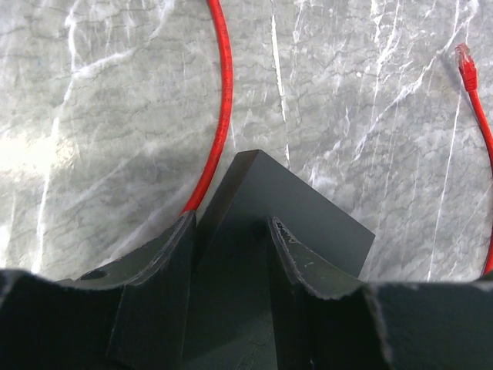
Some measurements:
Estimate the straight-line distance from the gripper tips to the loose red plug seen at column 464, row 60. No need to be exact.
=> Around 27 cm, I'd say.
